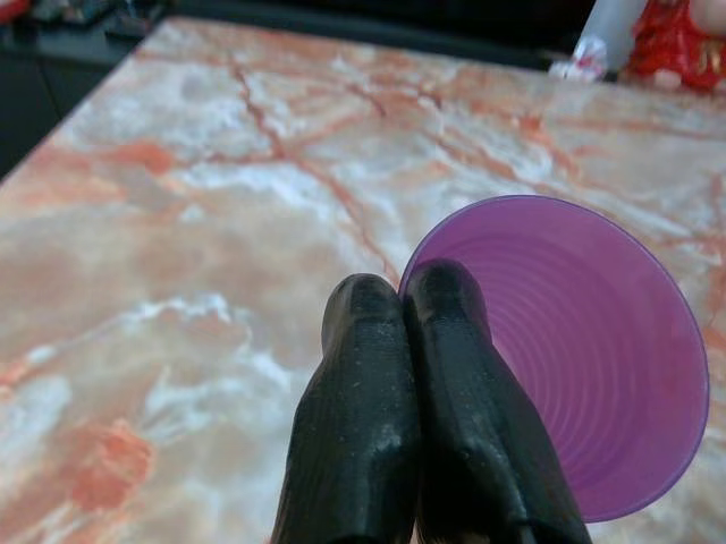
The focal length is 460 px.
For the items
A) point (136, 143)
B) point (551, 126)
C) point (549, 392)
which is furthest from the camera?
point (551, 126)

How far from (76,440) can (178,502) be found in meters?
0.06

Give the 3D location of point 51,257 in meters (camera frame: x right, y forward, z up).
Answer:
(-0.207, 0.300, 0.009)

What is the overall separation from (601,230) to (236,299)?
8.97 inches

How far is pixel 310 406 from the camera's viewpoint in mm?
65

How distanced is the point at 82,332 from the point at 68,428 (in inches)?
2.38

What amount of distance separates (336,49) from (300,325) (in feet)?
1.63

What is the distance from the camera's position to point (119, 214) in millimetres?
340

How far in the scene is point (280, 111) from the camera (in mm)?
488

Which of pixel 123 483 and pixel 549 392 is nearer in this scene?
pixel 549 392

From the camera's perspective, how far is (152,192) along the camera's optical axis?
0.36 meters

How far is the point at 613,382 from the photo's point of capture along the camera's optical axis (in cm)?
12.7

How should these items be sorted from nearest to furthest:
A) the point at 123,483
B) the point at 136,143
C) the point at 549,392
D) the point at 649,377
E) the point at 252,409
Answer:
the point at 649,377 → the point at 549,392 → the point at 123,483 → the point at 252,409 → the point at 136,143

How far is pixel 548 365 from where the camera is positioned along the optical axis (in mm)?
143

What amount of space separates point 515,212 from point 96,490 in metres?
0.22

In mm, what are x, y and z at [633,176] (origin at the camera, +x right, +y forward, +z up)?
(293, 498, 105)

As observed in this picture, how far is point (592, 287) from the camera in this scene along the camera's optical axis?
13.4 cm

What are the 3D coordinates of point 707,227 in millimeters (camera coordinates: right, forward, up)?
(334, 443, 44)

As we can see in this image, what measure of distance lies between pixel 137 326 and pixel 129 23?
946mm

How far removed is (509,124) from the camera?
0.54m

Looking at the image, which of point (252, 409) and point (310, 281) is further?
point (310, 281)

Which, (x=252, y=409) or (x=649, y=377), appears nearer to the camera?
(x=649, y=377)

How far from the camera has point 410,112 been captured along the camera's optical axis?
1.734 feet
